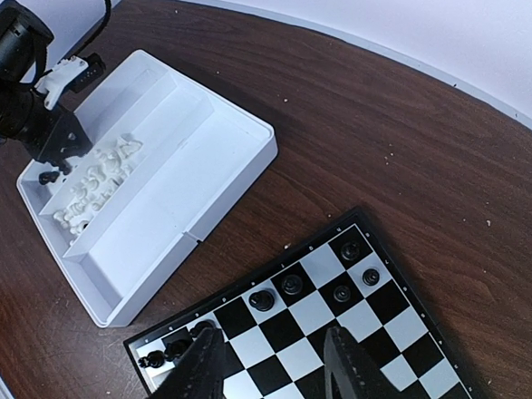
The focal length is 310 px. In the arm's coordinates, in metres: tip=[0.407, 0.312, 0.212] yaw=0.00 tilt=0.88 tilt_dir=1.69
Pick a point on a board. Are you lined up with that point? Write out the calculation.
Board: at (274, 346)
Spot straight below the gripper: (302, 328)
Offset right in the image ≈ -0.026 m
Offset up in the image ≈ -0.017 m
Image right, in the arm's axes = (cos(yaw), sin(yaw)) = (cos(0.00), sin(0.00)) = (1.000, 0.000)
Image up, in the arm's axes = (-sin(yaw), cos(yaw)) = (0.000, 1.000)
Move = offset right · image right + offset up · image up = -0.026 · (1.000, 0.000) + (-0.017) · (0.000, 1.000) = (-0.026, -0.017) m
Goal = tip + move = (0.407, 0.312) + (-0.026, -0.017) = (0.381, 0.295) m
Length of the move = √((-0.026)² + (-0.017)²) = 0.031 m
Lined up (within 0.02 m)? 0.031 ≥ 0.02, so no
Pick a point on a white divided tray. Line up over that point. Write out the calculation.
White divided tray: at (205, 150)
Spot straight below the gripper: (302, 328)
Offset right in the image ≈ -0.105 m
Offset up in the image ≈ 0.197 m
Image right, in the arm's axes = (cos(yaw), sin(yaw)) = (cos(0.00), sin(0.00)) = (1.000, 0.000)
Image up, in the arm's axes = (-sin(yaw), cos(yaw)) = (0.000, 1.000)
Move = offset right · image right + offset up · image up = -0.105 · (1.000, 0.000) + 0.197 · (0.000, 1.000) = (-0.105, 0.197) m
Goal = tip + move = (0.407, 0.312) + (-0.105, 0.197) = (0.302, 0.509) m
Length of the move = √((-0.105)² + 0.197²) = 0.223 m
Lined up before the move (within 0.02 m)? 0.223 ≥ 0.02, so no
